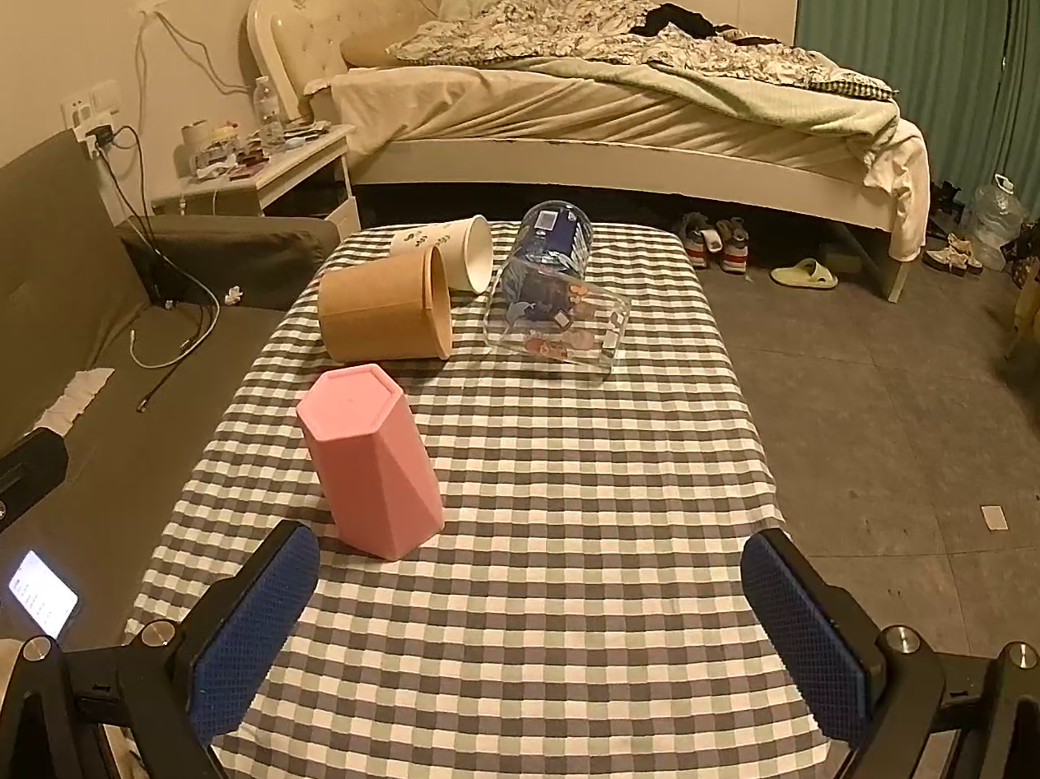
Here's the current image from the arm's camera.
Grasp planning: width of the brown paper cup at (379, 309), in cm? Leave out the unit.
7.2
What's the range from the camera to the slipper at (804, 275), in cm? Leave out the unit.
143.9
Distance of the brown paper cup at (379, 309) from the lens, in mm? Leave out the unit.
338
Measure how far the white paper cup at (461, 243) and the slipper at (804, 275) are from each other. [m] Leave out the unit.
1.400
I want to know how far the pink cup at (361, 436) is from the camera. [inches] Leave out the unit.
8.3
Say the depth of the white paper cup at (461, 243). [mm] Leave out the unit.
418
